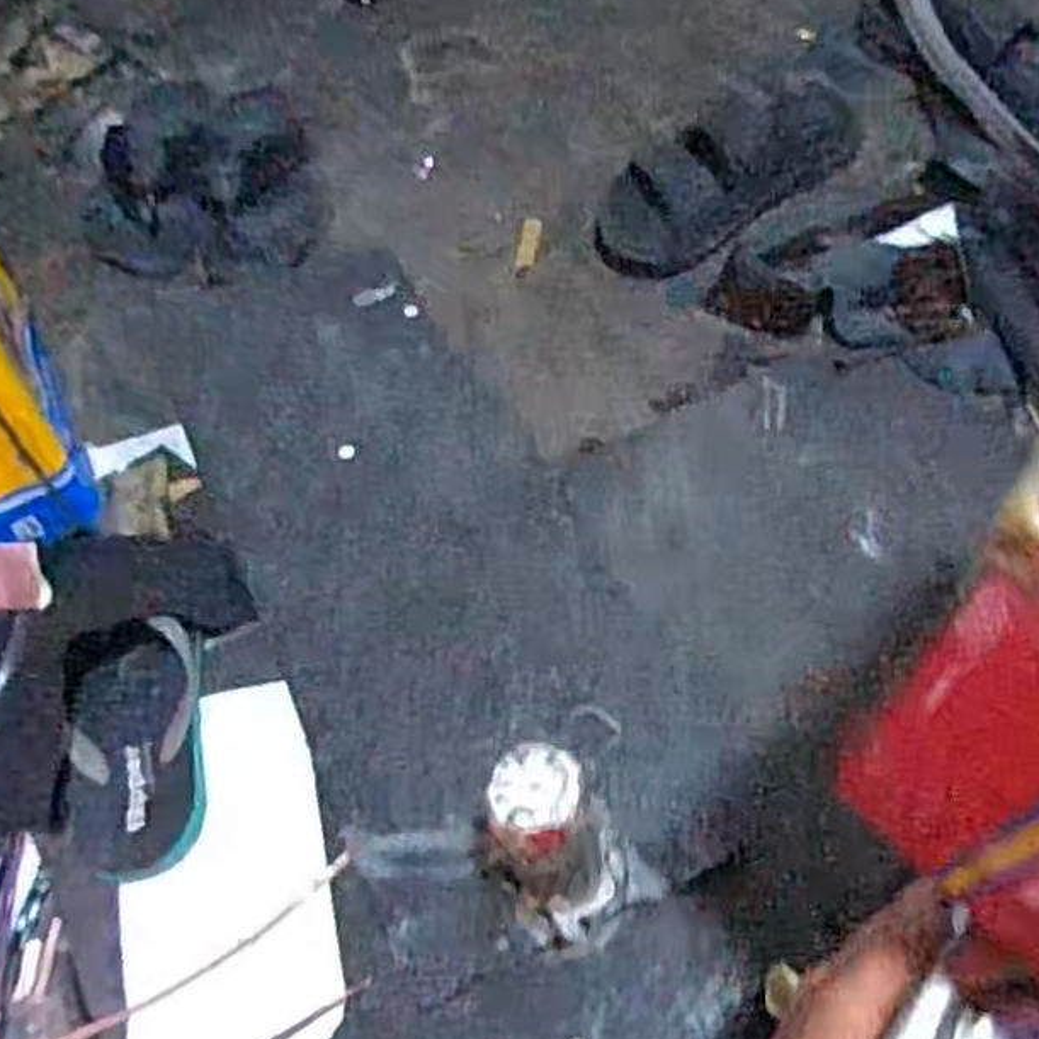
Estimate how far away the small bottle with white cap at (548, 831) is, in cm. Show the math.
Opposite edges: (505, 752), (584, 938)
Physical span: about 11.1 cm
Span in pixels = sqrt((584 - 505)^2 + (938 - 752)^2) = 202 px
Focal length: about 1070 px
Distance = focal length * physical span / span in pixels = 1070 * 11.1 / 202 = 58.8 cm
